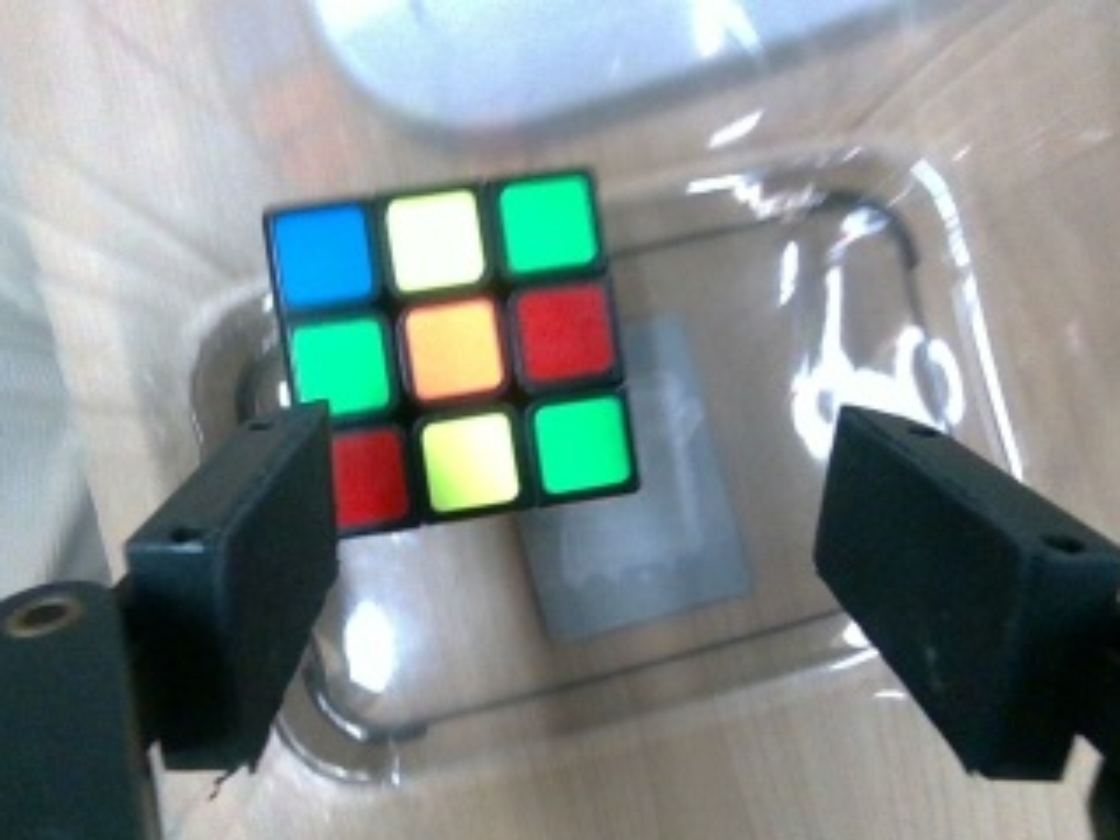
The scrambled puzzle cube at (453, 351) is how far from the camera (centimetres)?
12.6cm
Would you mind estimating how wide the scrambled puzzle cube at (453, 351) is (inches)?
2.1in
